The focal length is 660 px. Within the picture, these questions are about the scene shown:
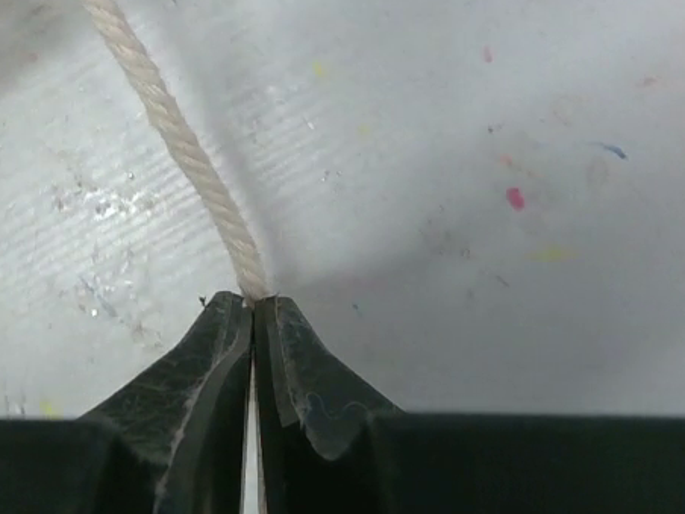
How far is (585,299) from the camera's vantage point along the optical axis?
6.64 inches

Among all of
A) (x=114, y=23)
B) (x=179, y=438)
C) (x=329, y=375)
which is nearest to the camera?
(x=179, y=438)

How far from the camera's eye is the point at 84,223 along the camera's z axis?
0.553 ft

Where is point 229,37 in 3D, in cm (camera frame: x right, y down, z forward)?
(-2.9, -5.6, 16.4)

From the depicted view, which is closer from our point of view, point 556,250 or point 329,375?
point 329,375

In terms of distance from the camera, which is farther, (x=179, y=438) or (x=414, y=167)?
(x=414, y=167)

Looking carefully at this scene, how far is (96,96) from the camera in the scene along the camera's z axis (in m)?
0.165

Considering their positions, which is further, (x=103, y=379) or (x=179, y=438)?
(x=103, y=379)

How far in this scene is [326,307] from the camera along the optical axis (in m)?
0.170

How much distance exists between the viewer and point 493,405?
0.172 metres

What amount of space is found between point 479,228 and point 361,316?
0.037m

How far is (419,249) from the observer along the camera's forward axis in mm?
168

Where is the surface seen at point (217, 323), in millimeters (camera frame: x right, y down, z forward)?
(-23, 12, 118)

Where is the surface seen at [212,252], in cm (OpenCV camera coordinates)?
(-3.4, -0.1, 16.9)

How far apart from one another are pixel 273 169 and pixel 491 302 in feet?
0.209

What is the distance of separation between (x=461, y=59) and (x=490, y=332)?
6.8 cm

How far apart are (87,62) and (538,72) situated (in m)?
0.115

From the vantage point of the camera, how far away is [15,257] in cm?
17.0

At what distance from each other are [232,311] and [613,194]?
9.8 centimetres

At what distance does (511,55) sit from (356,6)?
4.0cm

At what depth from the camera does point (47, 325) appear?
6.75 inches

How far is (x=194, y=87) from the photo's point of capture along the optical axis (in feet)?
0.541

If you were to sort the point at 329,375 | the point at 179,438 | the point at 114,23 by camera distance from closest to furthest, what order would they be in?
the point at 179,438
the point at 329,375
the point at 114,23
